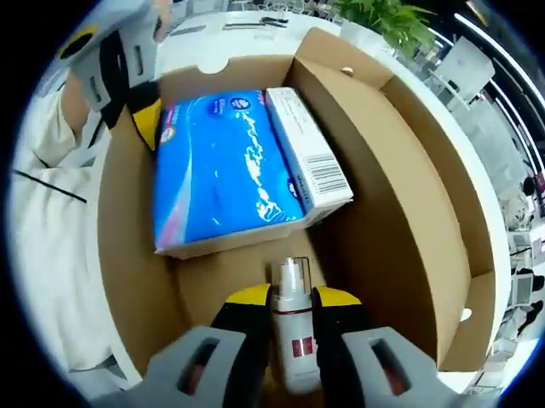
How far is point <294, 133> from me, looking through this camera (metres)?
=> 0.116 meters
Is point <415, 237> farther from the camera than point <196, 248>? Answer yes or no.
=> no
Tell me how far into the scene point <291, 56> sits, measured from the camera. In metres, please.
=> 0.125 meters
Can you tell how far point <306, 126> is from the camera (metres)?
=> 0.120 meters
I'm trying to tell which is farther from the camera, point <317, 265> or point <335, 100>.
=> point <317, 265>
